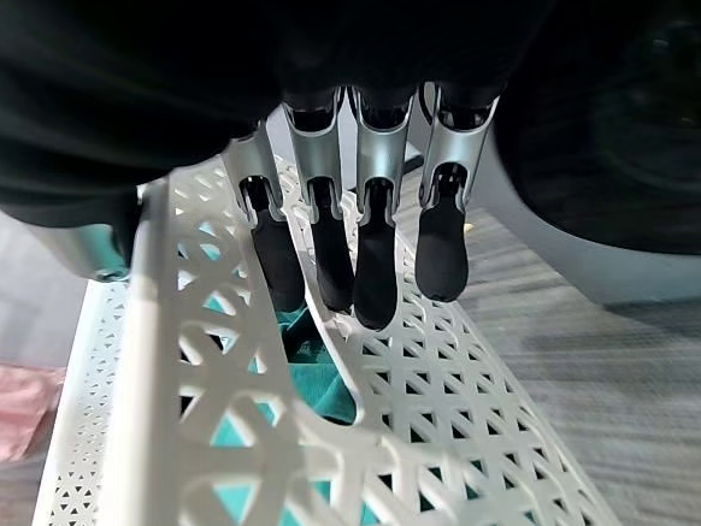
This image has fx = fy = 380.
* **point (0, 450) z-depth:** 79.2 cm
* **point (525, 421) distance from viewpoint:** 12.2 cm
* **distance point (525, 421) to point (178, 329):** 11.2 cm
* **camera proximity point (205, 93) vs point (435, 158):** point (205, 93)
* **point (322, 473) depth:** 7.1 cm
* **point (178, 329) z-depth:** 6.6 cm
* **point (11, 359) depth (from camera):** 89.2 cm
